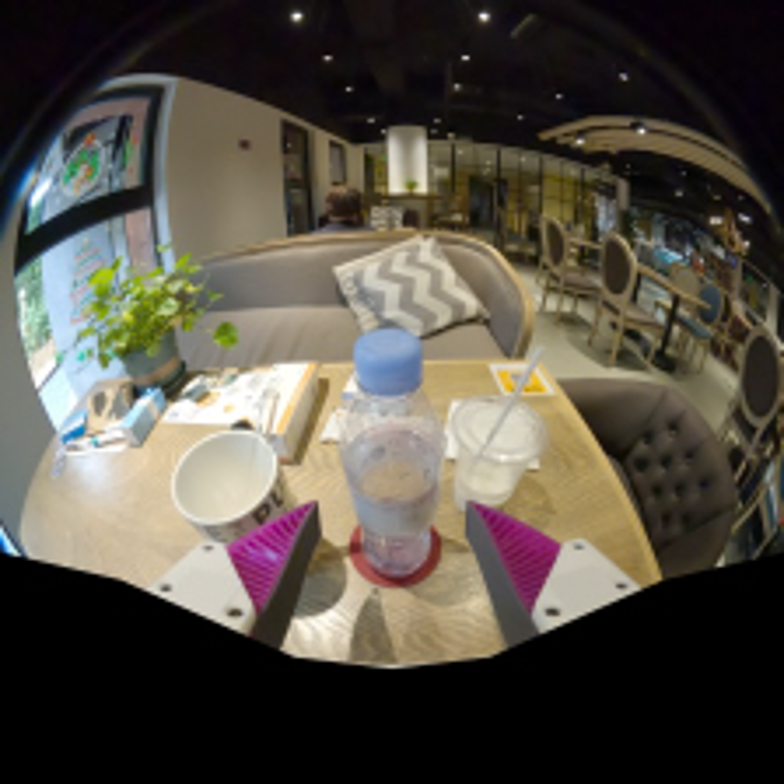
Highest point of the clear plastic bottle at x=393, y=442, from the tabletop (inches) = 8.7
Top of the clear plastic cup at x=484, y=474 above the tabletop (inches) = 4.3
